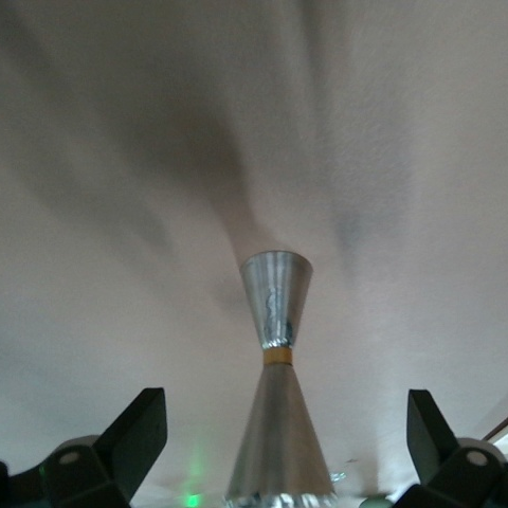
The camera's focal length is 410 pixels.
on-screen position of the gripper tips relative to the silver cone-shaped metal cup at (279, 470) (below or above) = Above.
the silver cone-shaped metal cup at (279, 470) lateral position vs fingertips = Left 2 millimetres.
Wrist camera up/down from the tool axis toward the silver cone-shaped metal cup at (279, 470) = Down.
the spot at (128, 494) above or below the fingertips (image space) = Below.
